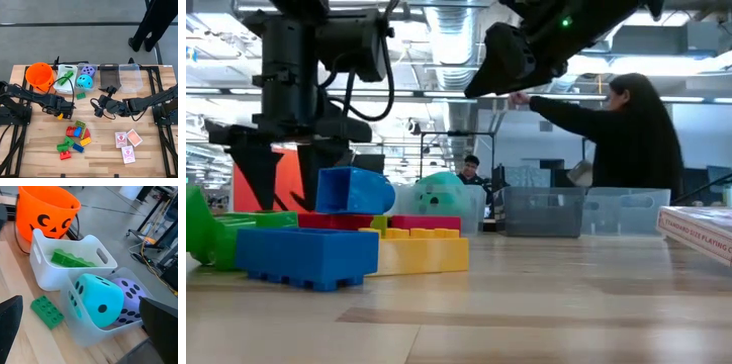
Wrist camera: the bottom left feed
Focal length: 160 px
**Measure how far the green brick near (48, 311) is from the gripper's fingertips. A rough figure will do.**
about 8 inches

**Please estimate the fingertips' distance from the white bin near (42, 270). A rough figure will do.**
about 9 inches

